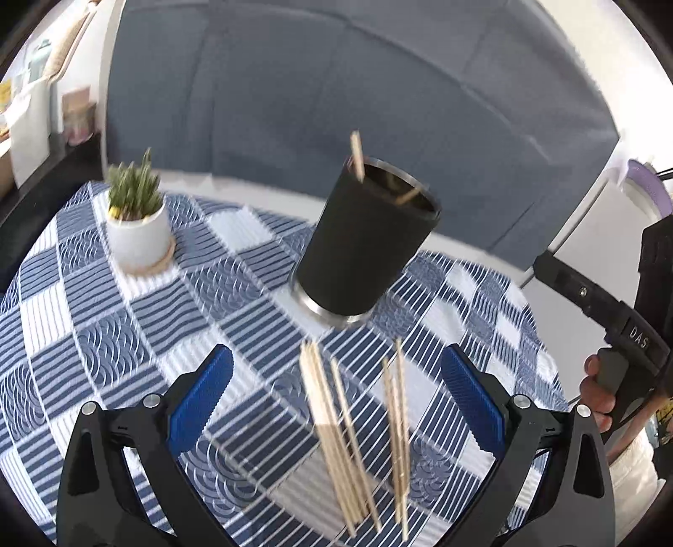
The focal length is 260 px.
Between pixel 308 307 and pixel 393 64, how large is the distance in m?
0.37

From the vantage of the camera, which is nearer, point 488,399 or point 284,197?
point 488,399

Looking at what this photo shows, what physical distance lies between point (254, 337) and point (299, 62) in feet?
1.20

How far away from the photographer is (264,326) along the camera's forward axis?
258 millimetres

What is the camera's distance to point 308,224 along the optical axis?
40.4 cm

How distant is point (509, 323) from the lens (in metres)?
0.46

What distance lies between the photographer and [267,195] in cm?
43.5

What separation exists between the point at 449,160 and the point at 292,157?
0.928 feet

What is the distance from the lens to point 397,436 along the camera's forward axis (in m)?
0.22

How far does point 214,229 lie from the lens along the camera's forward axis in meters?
0.32

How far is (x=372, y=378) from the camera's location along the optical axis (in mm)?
264

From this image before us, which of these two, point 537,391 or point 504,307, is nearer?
point 537,391

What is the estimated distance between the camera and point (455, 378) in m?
0.09

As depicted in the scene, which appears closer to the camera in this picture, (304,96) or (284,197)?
(304,96)

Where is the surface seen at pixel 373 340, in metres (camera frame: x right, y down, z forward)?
(0.046, 0.079, 0.301)

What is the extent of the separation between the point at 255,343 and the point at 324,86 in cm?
35.5

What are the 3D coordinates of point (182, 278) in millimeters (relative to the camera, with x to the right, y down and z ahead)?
(-170, 5, 252)

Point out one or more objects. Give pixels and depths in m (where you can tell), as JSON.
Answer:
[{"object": "small potted plant", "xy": [137, 223], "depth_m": 0.186}, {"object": "grey sofa", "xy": [357, 84], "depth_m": 0.307}, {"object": "blue checked tablecloth", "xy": [104, 320]}, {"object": "black metal cup", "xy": [365, 248], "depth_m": 0.224}]
